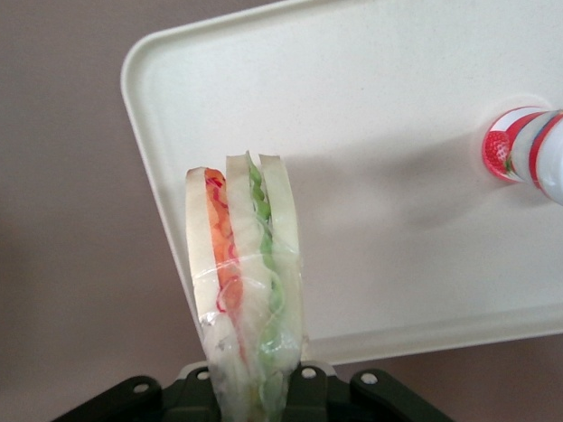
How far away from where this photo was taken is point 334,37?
228 millimetres

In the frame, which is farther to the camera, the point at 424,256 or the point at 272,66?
the point at 424,256

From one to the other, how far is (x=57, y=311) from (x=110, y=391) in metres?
0.247

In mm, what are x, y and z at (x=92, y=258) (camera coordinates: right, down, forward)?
(-155, 39, 286)

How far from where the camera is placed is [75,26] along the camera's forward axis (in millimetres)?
239

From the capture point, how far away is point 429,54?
0.227 meters

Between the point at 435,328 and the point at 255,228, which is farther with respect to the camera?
the point at 435,328

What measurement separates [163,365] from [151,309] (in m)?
0.057

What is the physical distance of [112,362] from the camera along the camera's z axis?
0.314m

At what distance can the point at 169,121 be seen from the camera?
9.82 inches

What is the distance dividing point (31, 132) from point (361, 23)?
248 millimetres

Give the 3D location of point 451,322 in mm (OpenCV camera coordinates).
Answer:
(137, 90, 280)

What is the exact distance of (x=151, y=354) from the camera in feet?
1.013

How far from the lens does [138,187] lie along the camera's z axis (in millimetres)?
267

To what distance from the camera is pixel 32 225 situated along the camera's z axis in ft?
0.923

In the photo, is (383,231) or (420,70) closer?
(420,70)

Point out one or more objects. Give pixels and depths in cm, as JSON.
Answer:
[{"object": "sandwich", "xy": [245, 285], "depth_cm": 13.1}, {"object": "tray", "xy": [397, 174], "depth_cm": 25.0}]
